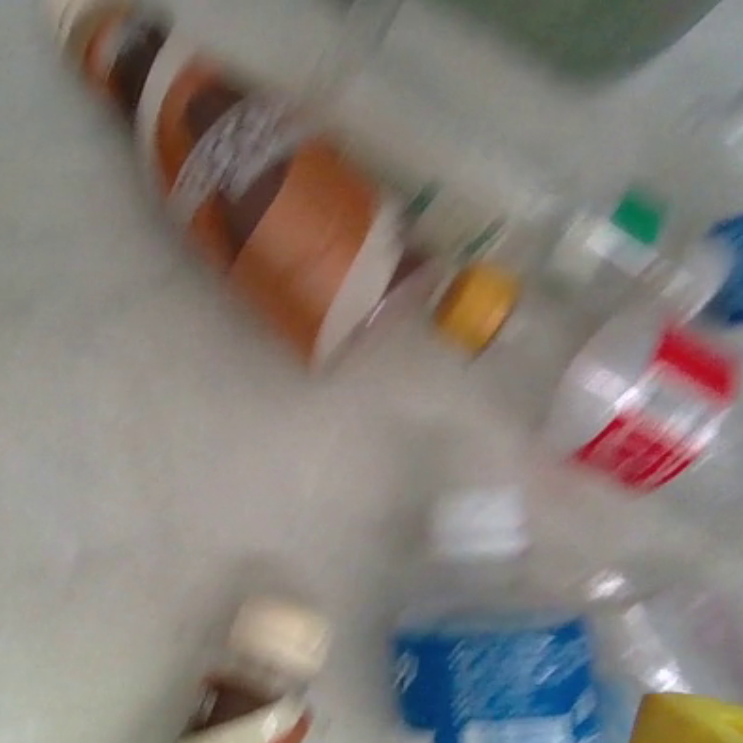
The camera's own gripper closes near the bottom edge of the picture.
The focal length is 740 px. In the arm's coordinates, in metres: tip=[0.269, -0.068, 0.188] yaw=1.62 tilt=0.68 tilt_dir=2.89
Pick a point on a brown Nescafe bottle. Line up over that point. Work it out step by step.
Brown Nescafe bottle: pixel (304, 234)
Spot straight below the gripper: (176, 648)
Error right in the picture: about 0.030 m
Error up in the picture: about 0.122 m
Picture right, in the arm's axes = (cos(yaw), sin(yaw)) = (cos(1.62), sin(1.62)) = (-0.049, 0.999)
Picture up, in the arm's axes = (-sin(yaw), cos(yaw)) = (-0.999, -0.049)
Move = error right * picture right + error up * picture up = 0.030 * (-0.049, 0.999) + 0.122 * (-0.999, -0.049) = (-0.123, 0.024) m
Goal = tip + move = (0.269, -0.068) + (-0.123, 0.024) = (0.146, -0.044) m
Length of the move = sqrt((-0.123)^2 + 0.024^2) = 0.125 m
Lined up to begin with (within 0.02 m)? 0.125 >= 0.02, so no
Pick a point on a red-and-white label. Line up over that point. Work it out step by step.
Red-and-white label: pixel (668, 423)
Spot straight below the gripper: (176, 648)
Error right in the picture: about 0.152 m
Error up in the picture: about 0.070 m
Picture right, in the arm's axes = (cos(yaw), sin(yaw)) = (cos(1.62), sin(1.62)) = (-0.049, 0.999)
Picture up, in the arm's axes = (-sin(yaw), cos(yaw)) = (-0.999, -0.049)
Move = error right * picture right + error up * picture up = 0.152 * (-0.049, 0.999) + 0.070 * (-0.999, -0.049) = (-0.077, 0.148) m
Goal = tip + move = (0.269, -0.068) + (-0.077, 0.148) = (0.192, 0.080) m
Length of the move = sqrt((-0.077)^2 + 0.148^2) = 0.167 m
Lined up to begin with (within 0.02 m)? 0.167 >= 0.02, so no
